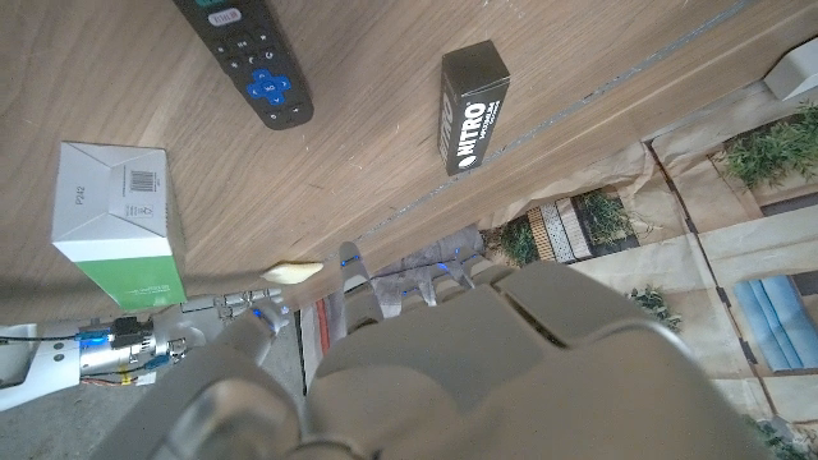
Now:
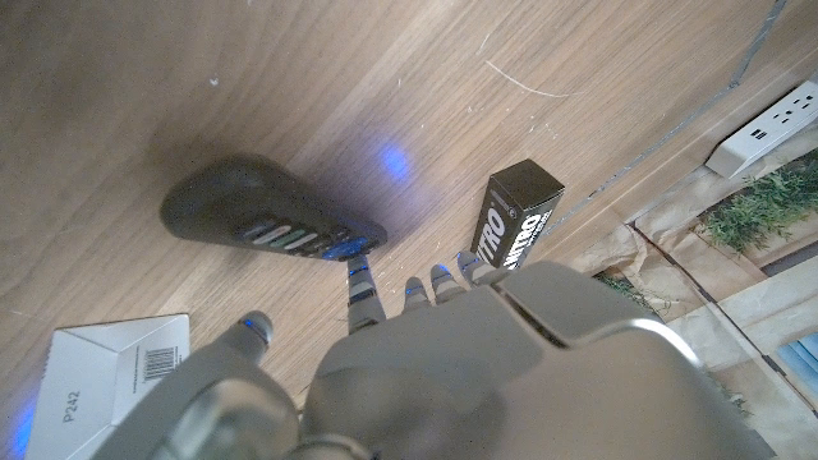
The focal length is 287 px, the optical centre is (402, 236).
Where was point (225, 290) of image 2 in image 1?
[191, 134]
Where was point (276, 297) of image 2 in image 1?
[241, 149]
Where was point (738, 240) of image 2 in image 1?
[753, 174]
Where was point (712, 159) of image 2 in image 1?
[773, 72]
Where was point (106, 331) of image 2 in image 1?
[100, 150]
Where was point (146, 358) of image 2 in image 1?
[131, 175]
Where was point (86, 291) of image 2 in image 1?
[72, 112]
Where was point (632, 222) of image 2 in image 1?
[649, 141]
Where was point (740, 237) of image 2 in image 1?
[758, 170]
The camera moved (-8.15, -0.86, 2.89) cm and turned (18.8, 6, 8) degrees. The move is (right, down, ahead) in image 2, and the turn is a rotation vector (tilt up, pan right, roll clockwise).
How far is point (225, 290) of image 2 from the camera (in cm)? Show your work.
In image 1: (191, 134)
Lens distortion: small
Without the rotation = (191, 134) rotated by (-18.8, -6, -8) degrees = (146, 261)
Parallax in x = 146 - 225 = -79 px
Pixels from centre = 146 - 402 = -256 px
Depth = (focal length · move right - pixels from centre · move ahead) / parallax = (287 · (-8.15) - (-256) · 2.89) / (-79) = (-2339.05 - (-739.84)) / (-79) = -1599.21 / (-79) = 20.2 cm
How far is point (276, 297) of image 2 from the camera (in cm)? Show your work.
In image 1: (241, 149)
Lens distortion: small
Without the rotation = (241, 149) rotated by (-18.8, -6, -8) degrees = (200, 269)
Parallax in x = 200 - 276 = -76 px
Pixels from centre = 200 - 402 = -202 px
Depth = (focal length · move right - pixels from centre · move ahead) / parallax = (287 · (-8.15) - (-202) · 2.89) / (-76) = (-2339.05 - (-583.78)) / (-76) = -1755.27 / (-76) = 23.1 cm
